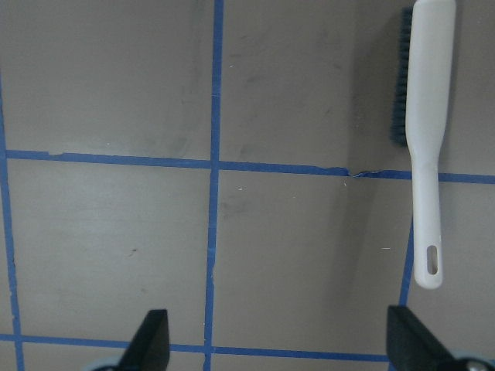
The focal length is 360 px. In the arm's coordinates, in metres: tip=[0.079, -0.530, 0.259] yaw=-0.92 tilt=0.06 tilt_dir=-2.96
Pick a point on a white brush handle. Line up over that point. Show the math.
White brush handle: pixel (434, 15)
Going straight down, the gripper lands at: (265, 203)
Gap right in the image ≈ 0.155 m
Gap up in the image ≈ 0.186 m
Image right, in the arm's axes = (cos(yaw), sin(yaw)) = (cos(-0.92), sin(-0.92)) = (0.606, -0.796)
Image up, in the arm's axes = (-sin(yaw), cos(yaw)) = (0.796, 0.606)
Move = gap right × image right + gap up × image up = 0.155 × (0.606, -0.796) + 0.186 × (0.796, 0.606) = (0.242, -0.011) m
New position = tip + move = (0.079, -0.530) + (0.242, -0.011) = (0.321, -0.541) m
Distance to move = √(0.242² + (-0.011)²) = 0.242 m
Already lined up (within 0.02 m)? 0.242 ≥ 0.02, so no
